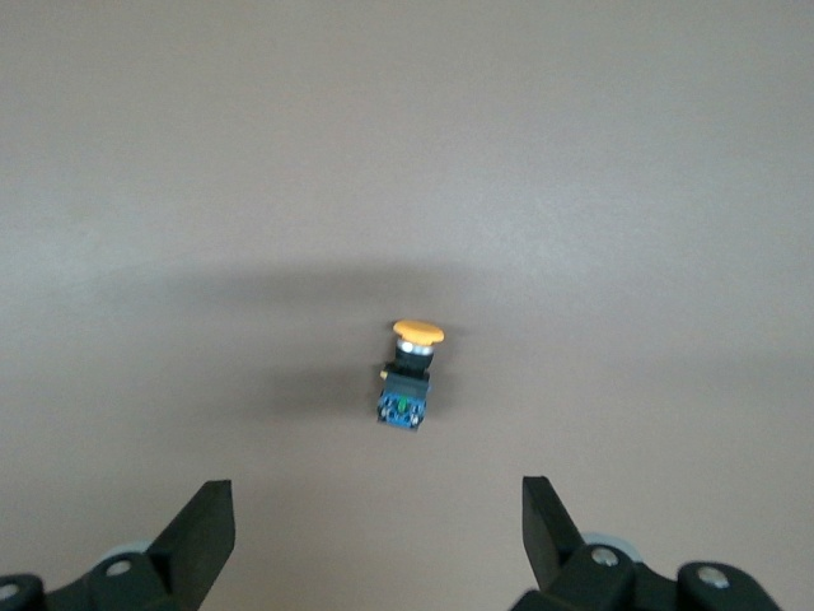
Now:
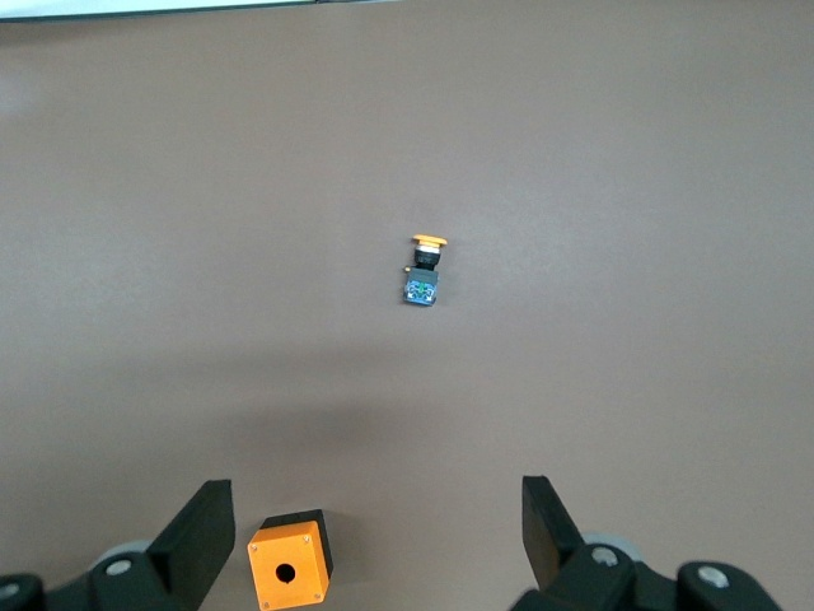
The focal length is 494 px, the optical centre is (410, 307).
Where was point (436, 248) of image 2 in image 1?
[425, 347]
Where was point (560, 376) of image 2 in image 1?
[597, 524]
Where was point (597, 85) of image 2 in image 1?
[685, 102]
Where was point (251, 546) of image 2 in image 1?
out of view
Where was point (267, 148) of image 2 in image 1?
[185, 180]
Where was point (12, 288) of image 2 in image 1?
out of view
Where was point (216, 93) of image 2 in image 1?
[111, 95]
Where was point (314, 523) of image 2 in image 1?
out of view
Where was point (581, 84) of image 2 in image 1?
[661, 100]
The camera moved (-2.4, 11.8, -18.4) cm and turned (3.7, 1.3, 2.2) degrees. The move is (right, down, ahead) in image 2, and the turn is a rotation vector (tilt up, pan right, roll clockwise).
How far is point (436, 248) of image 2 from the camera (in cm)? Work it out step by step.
Same point in image 1: (425, 347)
Lens distortion: small
Without the rotation = (425, 347) rotated by (-3.7, -1.3, -2.2) degrees = (416, 379)
Disparity in y = 379 - 248 = 131 px
Pixels from centre = 379 - 307 = 72 px
Depth = (focal length · move down - pixels from centre · move ahead) / disparity = (494 · 11.8 - 72 · (-18.4)) / 131 = (5829.2 - (-1324.8)) / 131 = 7154 / 131 = 54.6 cm
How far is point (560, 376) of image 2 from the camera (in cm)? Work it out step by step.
Same point in image 1: (597, 524)
Lens distortion: small
Without the rotation = (597, 524) rotated by (-3.7, -1.3, -2.2) degrees = (599, 554)
Disparity in y = 554 - 376 = 178 px
Pixels from centre = 554 - 307 = 247 px
Depth = (focal length · move down - pixels from centre · move ahead) / disparity = (494 · 11.8 - 247 · (-18.4)) / 178 = (5829.2 - (-4544.8)) / 178 = 10374 / 178 = 58.3 cm
